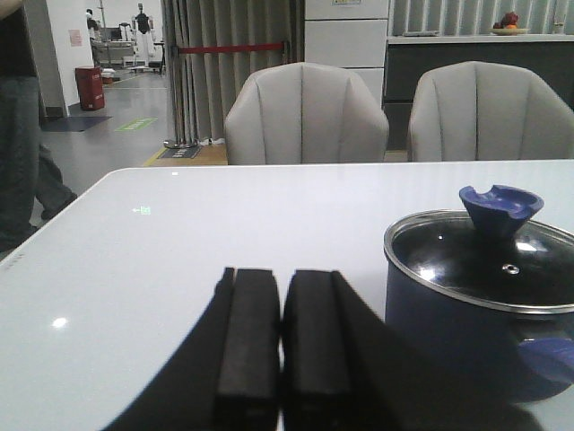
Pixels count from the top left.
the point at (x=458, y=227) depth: 39.9 centimetres
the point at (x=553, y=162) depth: 91.3 centimetres
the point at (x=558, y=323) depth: 29.4 centimetres
